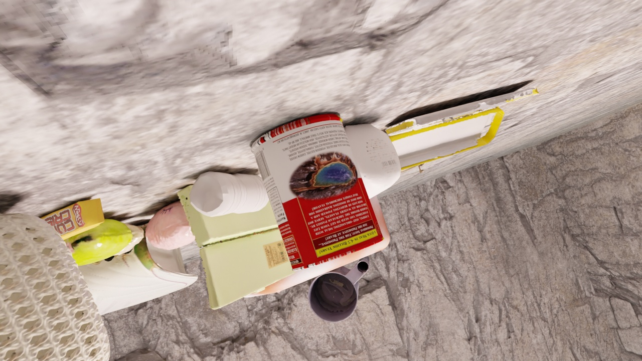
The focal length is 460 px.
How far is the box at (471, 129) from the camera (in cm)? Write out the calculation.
Opposite edges: (390, 140), (538, 92)
Actual size ≈ 19.9 cm
Apparent size = √((538 - 390)² + (140 - 92)²) = 156 px
Depth = focal length · actual size / apparent size = 460 · 19.9 / 156 = 58.7 cm
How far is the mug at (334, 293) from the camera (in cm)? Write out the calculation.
Opposite edges: (367, 257), (319, 317)
Actual size ≈ 13.6 cm
Apparent size = √((367 - 319)² + (317 - 257)²) = 77 px
Depth = focal length · actual size / apparent size = 460 · 13.6 / 77 = 81.2 cm
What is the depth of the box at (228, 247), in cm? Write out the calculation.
Opposite edges: (190, 185), (225, 306)
Actual size ≈ 15.3 cm
Apparent size = √((225 - 190)² + (306 - 185)²) = 126 px
Depth = focal length · actual size / apparent size = 460 · 15.3 / 126 = 55.9 cm
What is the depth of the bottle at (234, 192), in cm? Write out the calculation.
Opposite edges: (189, 198), (265, 189)
Actual size ≈ 8.4 cm
Apparent size = √((265 - 189)² + (198 - 189)²) = 77 px
Depth = focal length · actual size / apparent size = 460 · 8.4 / 77 = 50.2 cm
